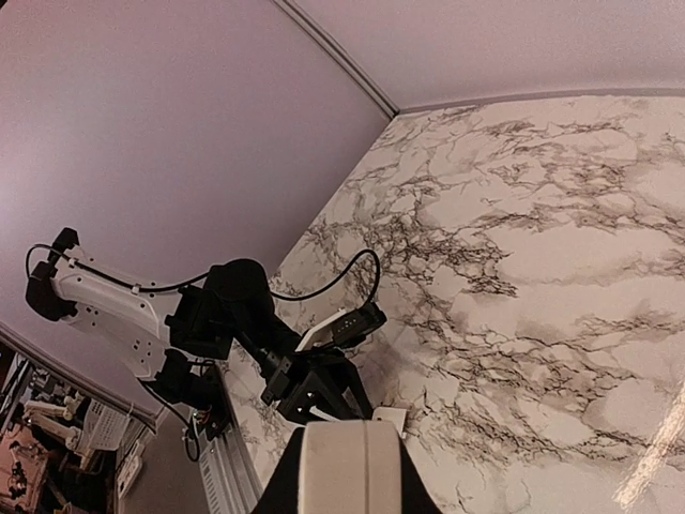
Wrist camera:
Input: Relative to pixel (633, 208), how far back does pixel (109, 117) sit? Tell me briefly.
Output: From the camera, pixel (109, 117) is more distant than pixel (633, 208) by 37.0cm.
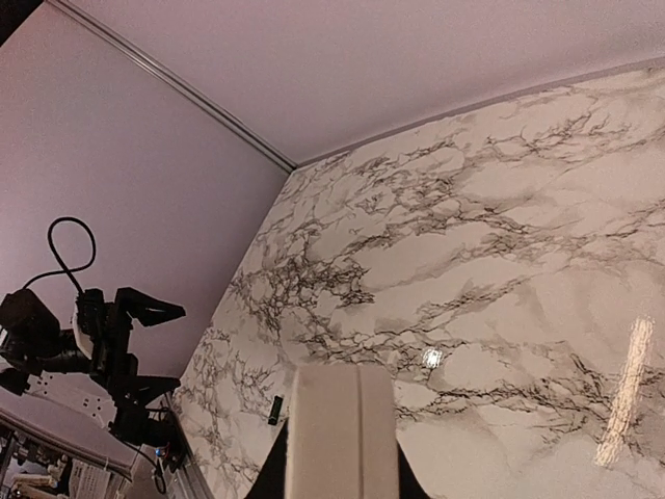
Input: Relative to pixel (462, 464), how far back does pixel (494, 350) sit? Tell me briefly.
Output: From the camera, pixel (494, 350) is more distant than pixel (462, 464) by 4.0cm.
